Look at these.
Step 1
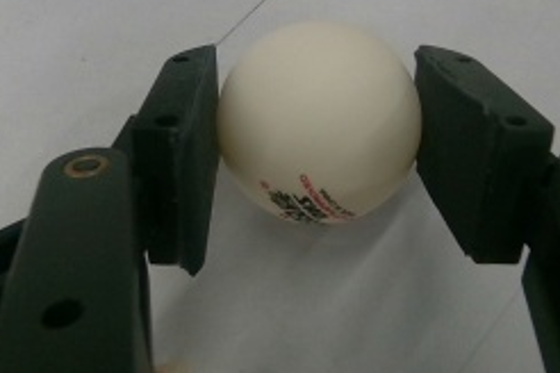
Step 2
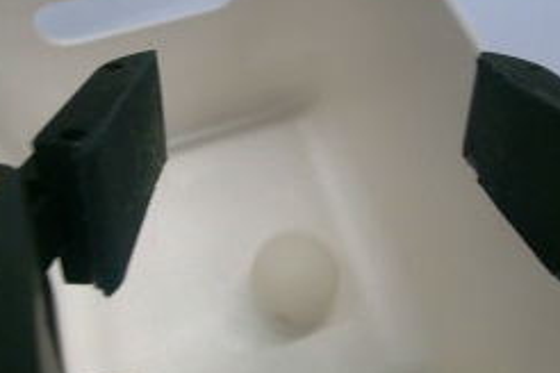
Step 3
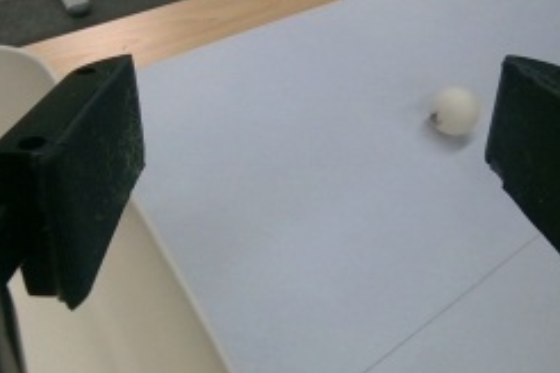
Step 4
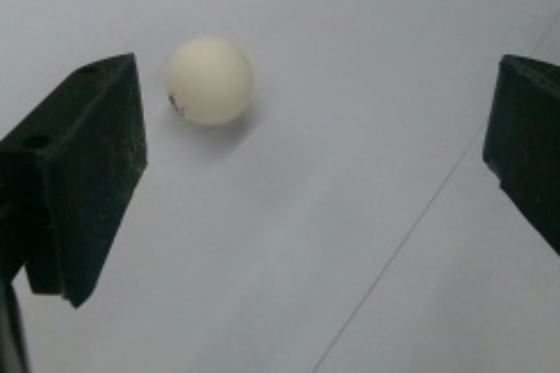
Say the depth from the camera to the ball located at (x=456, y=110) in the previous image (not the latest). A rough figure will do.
The ball located at (x=456, y=110) in the previous image (not the latest) sits about 15 inches away.

